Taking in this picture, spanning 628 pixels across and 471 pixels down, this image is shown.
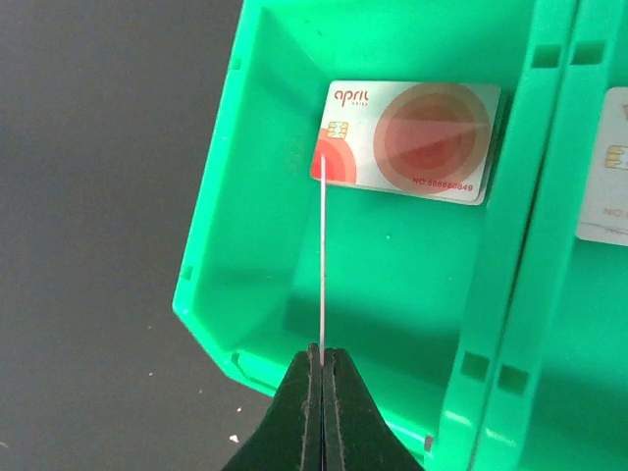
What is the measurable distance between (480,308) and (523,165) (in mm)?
41

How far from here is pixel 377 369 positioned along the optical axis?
0.194 metres

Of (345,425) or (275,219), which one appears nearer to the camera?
(345,425)

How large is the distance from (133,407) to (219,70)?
0.249 metres

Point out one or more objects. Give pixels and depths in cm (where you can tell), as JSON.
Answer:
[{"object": "green plastic bin", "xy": [256, 196], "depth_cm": 17.8}, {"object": "thin edge-on plastic card", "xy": [323, 266]}]

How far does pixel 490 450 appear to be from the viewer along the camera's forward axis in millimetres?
105

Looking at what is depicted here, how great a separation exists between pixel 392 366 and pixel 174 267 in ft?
0.535

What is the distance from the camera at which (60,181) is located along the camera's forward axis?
34.5 cm

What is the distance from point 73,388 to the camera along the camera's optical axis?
0.306 meters

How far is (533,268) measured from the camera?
10.1 centimetres

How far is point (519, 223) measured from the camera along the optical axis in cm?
10.4

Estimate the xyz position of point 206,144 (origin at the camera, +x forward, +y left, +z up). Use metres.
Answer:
(0.268, 0.072, 0.064)

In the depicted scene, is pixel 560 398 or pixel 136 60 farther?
pixel 136 60

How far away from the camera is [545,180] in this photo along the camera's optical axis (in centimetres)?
10.2

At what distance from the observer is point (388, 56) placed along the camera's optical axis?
0.174m

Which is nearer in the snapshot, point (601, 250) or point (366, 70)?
point (601, 250)

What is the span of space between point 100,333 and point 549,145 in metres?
0.317

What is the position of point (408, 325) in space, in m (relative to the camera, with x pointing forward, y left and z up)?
(0.191, -0.049, -0.044)
